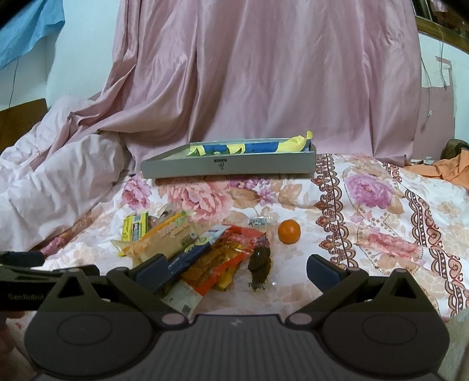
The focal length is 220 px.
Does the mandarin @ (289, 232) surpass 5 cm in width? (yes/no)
no
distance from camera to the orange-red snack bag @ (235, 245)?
29.1 cm
